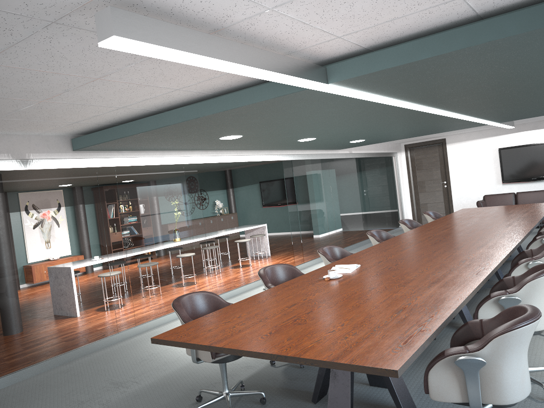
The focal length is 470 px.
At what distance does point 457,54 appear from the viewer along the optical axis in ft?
8.58

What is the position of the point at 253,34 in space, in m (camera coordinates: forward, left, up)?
(2.35, 0.09, 0.84)

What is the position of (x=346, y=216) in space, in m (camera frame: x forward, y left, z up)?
(9.53, -1.50, -0.25)

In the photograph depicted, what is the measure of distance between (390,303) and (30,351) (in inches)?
134

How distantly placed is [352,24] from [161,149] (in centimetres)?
353

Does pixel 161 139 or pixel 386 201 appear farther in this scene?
pixel 386 201

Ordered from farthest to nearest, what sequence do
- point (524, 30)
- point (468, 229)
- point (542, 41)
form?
point (468, 229) > point (542, 41) > point (524, 30)

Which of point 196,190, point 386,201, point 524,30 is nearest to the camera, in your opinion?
point 524,30

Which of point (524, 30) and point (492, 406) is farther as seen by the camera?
point (524, 30)

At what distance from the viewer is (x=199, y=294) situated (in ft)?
10.9

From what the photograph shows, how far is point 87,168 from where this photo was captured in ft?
16.1

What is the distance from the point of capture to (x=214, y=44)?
2.13 m

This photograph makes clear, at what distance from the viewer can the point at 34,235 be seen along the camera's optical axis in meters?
4.40

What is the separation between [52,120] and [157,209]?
196cm

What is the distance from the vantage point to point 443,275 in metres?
3.15

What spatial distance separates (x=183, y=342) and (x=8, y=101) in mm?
1980

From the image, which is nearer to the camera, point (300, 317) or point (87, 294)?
point (300, 317)

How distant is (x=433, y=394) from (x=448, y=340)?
1988 millimetres

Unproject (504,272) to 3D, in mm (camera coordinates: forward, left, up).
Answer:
(6049, -2991, -877)

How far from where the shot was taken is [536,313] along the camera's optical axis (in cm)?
200

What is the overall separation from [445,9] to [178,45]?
1.33 m

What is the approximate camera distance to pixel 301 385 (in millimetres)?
3371

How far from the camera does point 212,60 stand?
2.10 metres
